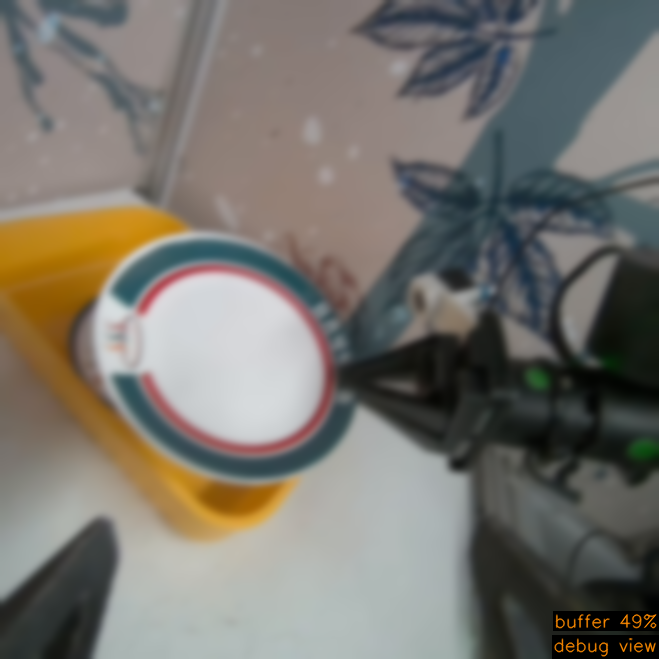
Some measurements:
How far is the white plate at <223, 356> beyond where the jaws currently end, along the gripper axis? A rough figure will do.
About 16 cm.
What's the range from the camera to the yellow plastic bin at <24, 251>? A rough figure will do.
About 38 cm.
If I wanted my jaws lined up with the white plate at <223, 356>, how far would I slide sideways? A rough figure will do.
4 cm left.
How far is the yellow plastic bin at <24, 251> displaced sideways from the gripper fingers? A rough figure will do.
27 cm left.
